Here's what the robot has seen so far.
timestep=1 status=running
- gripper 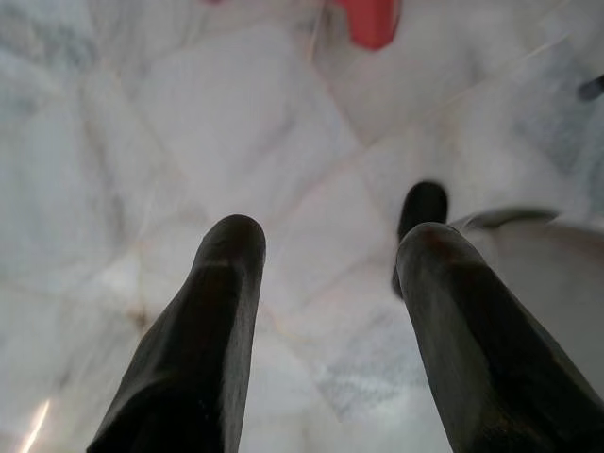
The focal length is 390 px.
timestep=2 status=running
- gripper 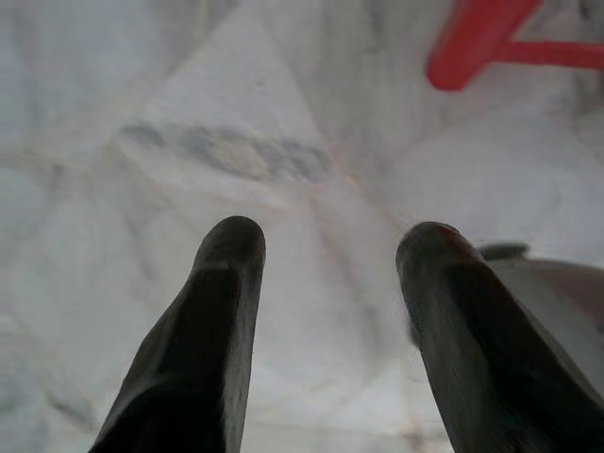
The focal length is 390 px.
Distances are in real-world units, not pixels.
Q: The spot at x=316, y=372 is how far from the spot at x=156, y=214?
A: 40.1 cm
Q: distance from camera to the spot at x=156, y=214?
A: 70.0 cm
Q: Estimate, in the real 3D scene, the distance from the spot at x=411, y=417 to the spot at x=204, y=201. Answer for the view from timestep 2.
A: 50.6 cm
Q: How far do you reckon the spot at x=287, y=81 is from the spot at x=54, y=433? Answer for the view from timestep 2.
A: 85.2 cm
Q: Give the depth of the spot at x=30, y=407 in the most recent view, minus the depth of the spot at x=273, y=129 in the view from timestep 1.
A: 16.5 cm
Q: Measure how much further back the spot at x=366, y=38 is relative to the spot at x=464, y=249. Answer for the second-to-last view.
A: 49.8 cm
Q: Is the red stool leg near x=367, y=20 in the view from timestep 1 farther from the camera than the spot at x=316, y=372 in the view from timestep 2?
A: No
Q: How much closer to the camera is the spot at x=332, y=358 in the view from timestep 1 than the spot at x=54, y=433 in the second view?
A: 13.8 cm
